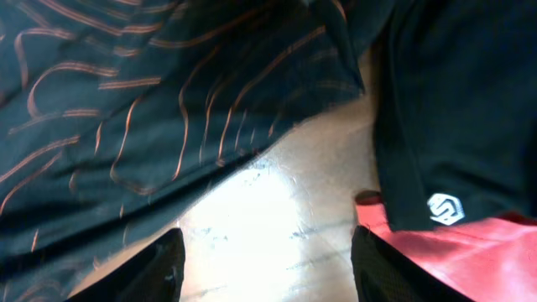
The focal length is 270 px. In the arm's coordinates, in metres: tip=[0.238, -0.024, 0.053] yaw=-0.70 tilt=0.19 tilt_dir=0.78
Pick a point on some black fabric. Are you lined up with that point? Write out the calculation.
Black fabric: pixel (456, 128)
Going straight down, the gripper lands at: (264, 182)
Offset right in the picture ≈ 0.092 m
Offset up in the picture ≈ 0.035 m
Picture right, in the arm's axes = (cos(yaw), sin(yaw)) = (cos(-0.70), sin(-0.70)) = (0.765, -0.644)
Picture up, in the arm's axes = (-sin(yaw), cos(yaw)) = (0.644, 0.765)
Move = offset right × picture right + offset up × picture up = 0.092 × (0.765, -0.644) + 0.035 × (0.644, 0.765) = (0.093, -0.032) m
New position = tip + move = (0.238, -0.024) + (0.093, -0.032) = (0.331, -0.056) m
Distance to move = √(0.093² + (-0.032)²) = 0.098 m
Lined up (within 0.02 m)? 0.098 ≥ 0.02, so no
